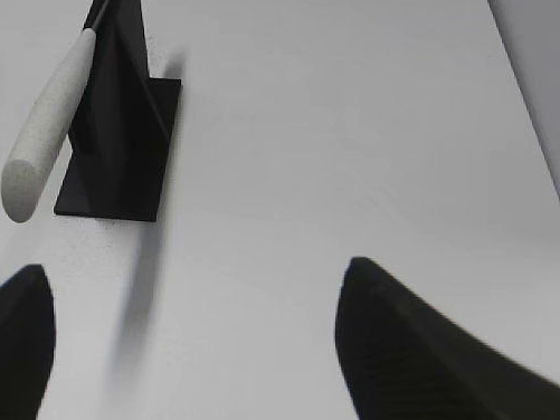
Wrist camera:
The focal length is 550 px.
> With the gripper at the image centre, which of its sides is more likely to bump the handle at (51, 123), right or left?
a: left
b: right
a
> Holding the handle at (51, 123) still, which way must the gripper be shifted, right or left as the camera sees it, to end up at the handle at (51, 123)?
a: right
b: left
b
